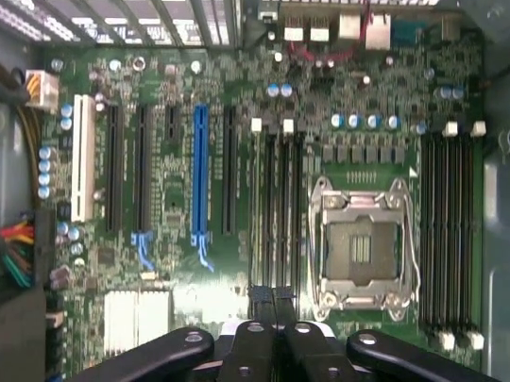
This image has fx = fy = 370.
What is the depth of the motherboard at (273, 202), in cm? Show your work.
Physical size ≈ 31.2 cm
Opposite edges: (53, 207), (480, 198)
Size in pixels = √((480 - 53)² + (207 - 198)²) = 427 px
Distance from the camera = focal length × physical size / size in pixels = 370 × 31.2 / 427 = 27.0 cm
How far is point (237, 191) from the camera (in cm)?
27.1
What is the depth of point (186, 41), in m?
0.261
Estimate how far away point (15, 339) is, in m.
0.212
